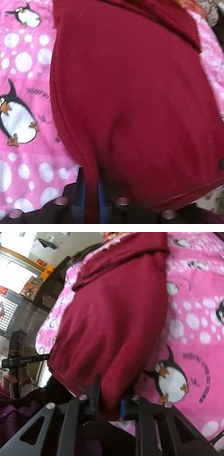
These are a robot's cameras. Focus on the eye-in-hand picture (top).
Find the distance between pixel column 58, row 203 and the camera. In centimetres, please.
It's roughly 6.9 cm from the lens.
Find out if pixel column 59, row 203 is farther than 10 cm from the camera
nope
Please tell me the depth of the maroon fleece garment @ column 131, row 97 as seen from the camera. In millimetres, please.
164 mm from the camera.
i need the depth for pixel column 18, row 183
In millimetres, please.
Roughly 88 mm from the viewpoint.
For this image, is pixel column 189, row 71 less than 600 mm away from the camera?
yep
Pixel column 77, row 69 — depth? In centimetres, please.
14.2 cm from the camera.
